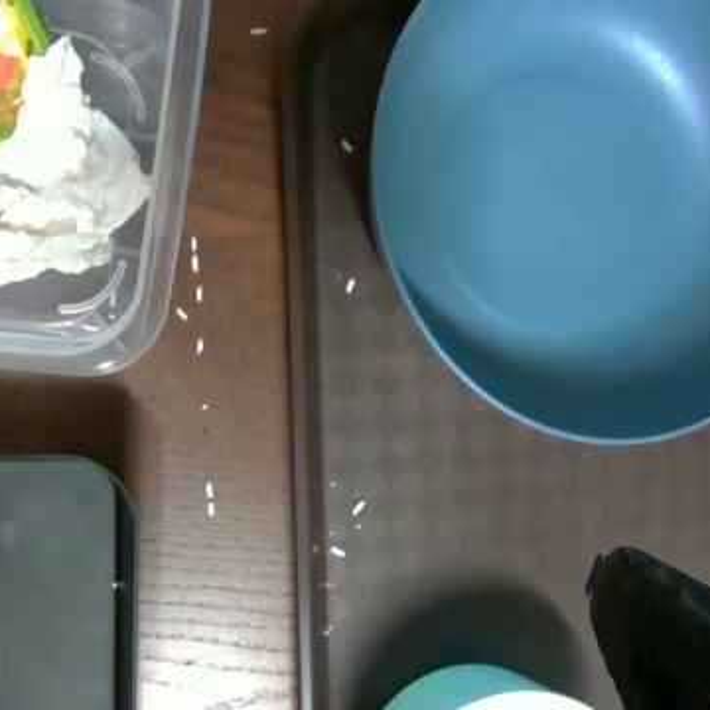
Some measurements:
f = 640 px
If the white tissue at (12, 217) were pushed to the left in the image, would it end up nearer the photo's centre?
Answer: No.
Is the white tissue lost if only the right half of the frame is kept?
Answer: Yes.
